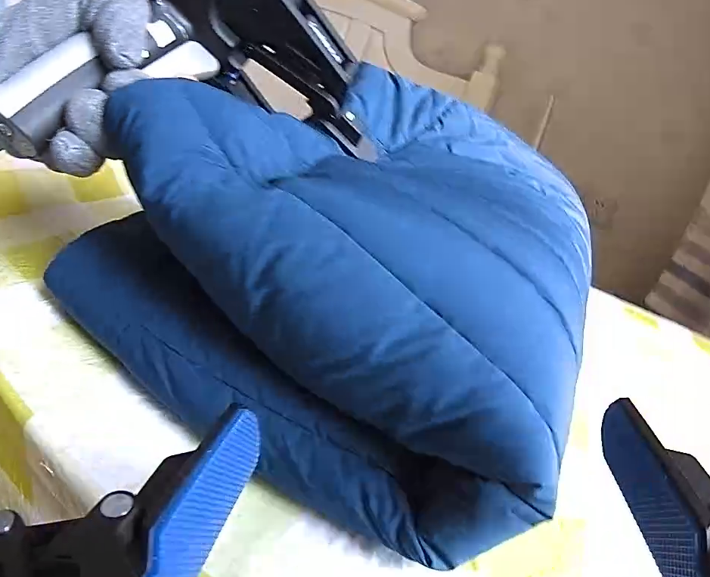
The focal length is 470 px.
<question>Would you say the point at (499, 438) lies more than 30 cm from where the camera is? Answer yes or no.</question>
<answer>No</answer>
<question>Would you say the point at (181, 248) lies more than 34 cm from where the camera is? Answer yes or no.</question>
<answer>No</answer>
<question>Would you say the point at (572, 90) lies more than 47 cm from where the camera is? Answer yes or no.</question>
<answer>Yes</answer>
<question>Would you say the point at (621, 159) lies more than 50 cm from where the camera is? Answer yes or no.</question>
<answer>Yes</answer>
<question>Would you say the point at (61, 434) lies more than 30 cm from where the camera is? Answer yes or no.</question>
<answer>No</answer>
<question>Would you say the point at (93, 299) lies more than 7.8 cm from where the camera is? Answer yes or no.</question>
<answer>Yes</answer>
